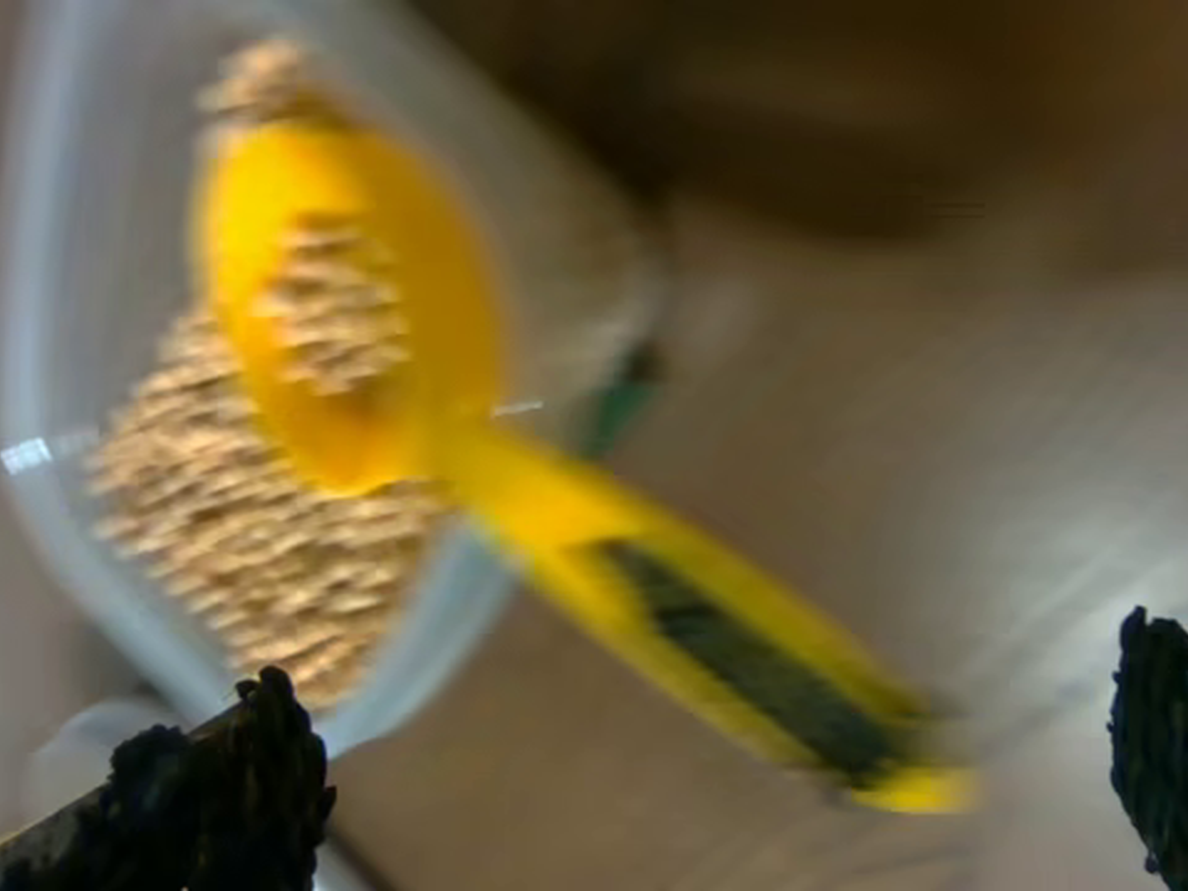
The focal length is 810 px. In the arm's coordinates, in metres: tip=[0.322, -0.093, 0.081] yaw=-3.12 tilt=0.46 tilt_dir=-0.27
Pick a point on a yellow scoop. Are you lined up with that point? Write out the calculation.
Yellow scoop: pixel (706, 627)
Going straight down, the gripper lands at: (723, 684)
Gap right in the image: about -0.004 m
Gap up in the image: about 0.007 m
Image right, in the arm's axes = (cos(yaw), sin(yaw)) = (cos(-3.12), sin(-3.12)) = (-1.000, -0.022)
Image up, in the arm's axes = (-sin(yaw), cos(yaw)) = (0.022, -1.000)
Move = gap right * image right + gap up * image up = -0.004 * (-1.000, -0.022) + 0.007 * (0.022, -1.000) = (0.004, -0.007) m
Target = tip + move = (0.322, -0.093) + (0.004, -0.007) = (0.326, -0.100) m
Length of the move = sqrt(0.004^2 + (-0.007)^2) = 0.008 m
Lined up (within 0.02 m)? 0.008 < 0.02, so yes
